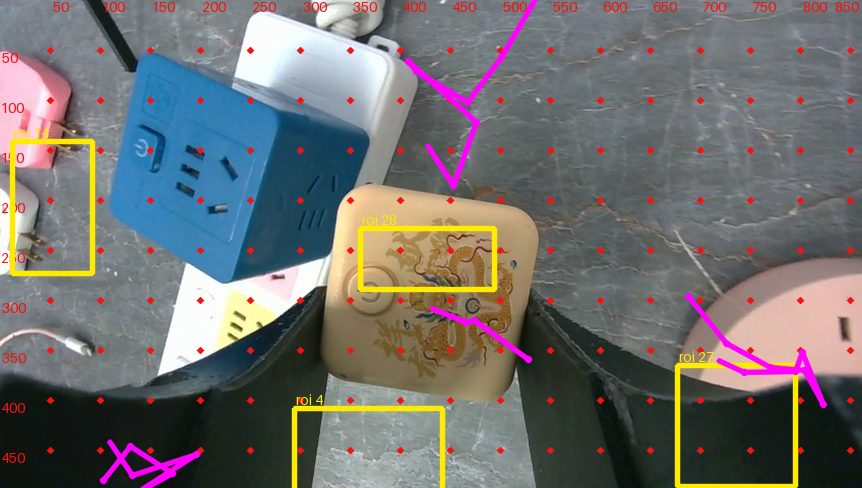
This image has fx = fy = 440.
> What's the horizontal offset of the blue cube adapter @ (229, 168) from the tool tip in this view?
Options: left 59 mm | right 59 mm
left 59 mm
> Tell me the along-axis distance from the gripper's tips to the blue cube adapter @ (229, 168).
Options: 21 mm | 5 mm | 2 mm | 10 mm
21 mm
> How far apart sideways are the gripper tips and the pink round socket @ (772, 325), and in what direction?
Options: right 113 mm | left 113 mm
right 113 mm
